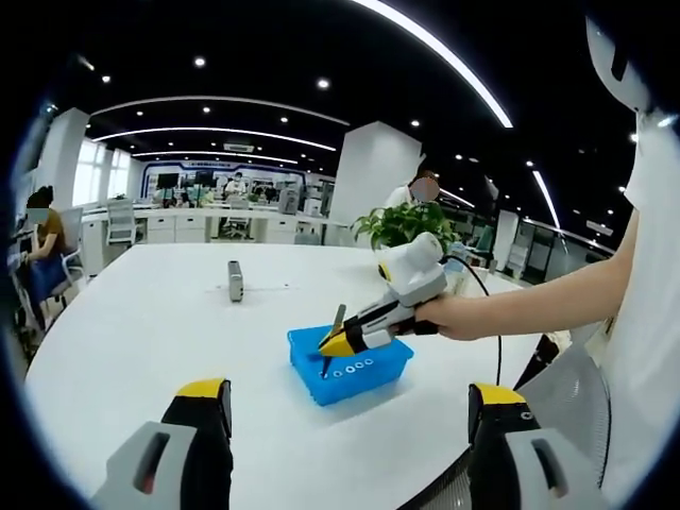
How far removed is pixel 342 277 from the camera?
0.785m

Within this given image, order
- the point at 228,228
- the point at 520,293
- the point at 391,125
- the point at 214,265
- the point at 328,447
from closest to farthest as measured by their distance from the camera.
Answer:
1. the point at 328,447
2. the point at 520,293
3. the point at 214,265
4. the point at 391,125
5. the point at 228,228

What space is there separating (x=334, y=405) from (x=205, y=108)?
14.562 ft

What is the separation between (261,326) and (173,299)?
0.248 m

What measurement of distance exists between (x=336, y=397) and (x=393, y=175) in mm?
3171

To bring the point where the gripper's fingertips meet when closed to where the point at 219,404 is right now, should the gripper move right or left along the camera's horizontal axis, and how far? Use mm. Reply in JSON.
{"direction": "left", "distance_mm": 61}

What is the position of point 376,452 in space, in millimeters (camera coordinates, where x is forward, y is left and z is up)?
(199, -27, -205)

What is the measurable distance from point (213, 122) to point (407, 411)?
491.8cm

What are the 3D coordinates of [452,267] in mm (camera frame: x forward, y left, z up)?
(808, -381, 30)

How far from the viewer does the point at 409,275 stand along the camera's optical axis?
243 mm

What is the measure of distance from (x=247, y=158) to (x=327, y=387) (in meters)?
5.904

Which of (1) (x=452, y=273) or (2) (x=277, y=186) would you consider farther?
(2) (x=277, y=186)

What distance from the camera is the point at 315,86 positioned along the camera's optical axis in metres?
2.153

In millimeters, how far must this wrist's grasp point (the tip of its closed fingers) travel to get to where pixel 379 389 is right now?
227

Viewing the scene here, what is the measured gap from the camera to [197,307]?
40.5cm

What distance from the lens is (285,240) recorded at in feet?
8.788

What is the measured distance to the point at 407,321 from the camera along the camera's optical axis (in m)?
0.254

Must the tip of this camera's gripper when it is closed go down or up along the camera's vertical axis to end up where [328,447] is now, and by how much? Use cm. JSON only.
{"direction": "down", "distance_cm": 13.7}

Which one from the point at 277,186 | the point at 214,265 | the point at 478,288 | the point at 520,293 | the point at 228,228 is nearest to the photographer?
the point at 520,293

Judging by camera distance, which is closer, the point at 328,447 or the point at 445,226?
the point at 328,447

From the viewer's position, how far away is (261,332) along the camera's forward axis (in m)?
0.390

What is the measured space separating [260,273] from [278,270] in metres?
0.073

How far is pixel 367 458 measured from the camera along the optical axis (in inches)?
7.46

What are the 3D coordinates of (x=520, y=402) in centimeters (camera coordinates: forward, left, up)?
(6.7, -7.5, -5.7)

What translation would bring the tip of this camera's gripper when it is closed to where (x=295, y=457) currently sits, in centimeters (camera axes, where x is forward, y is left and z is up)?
(6.0, 6.5, -13.7)

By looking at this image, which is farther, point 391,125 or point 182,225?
point 391,125

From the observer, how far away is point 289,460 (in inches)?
6.69
